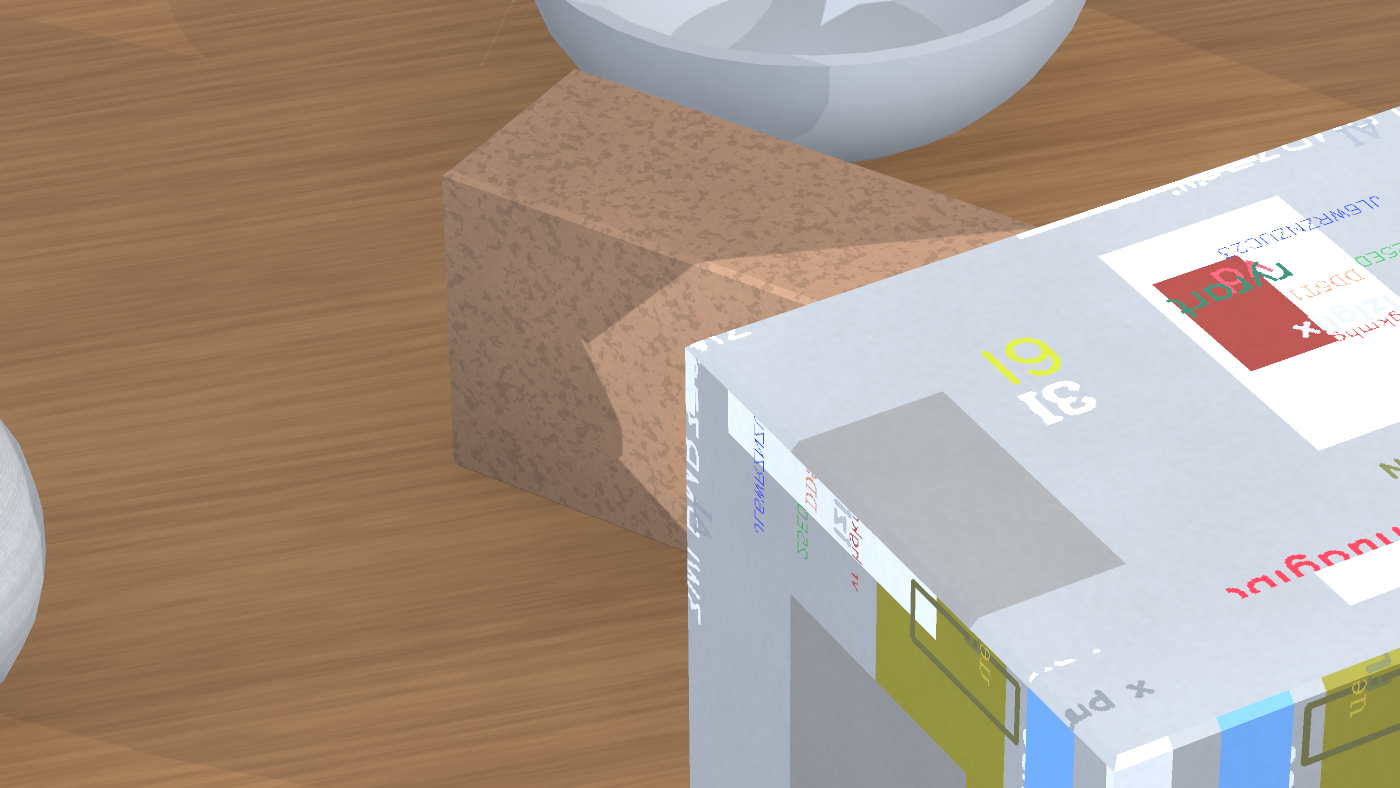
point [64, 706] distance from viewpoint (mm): 783
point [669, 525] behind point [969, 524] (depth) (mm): 338
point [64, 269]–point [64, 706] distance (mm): 104
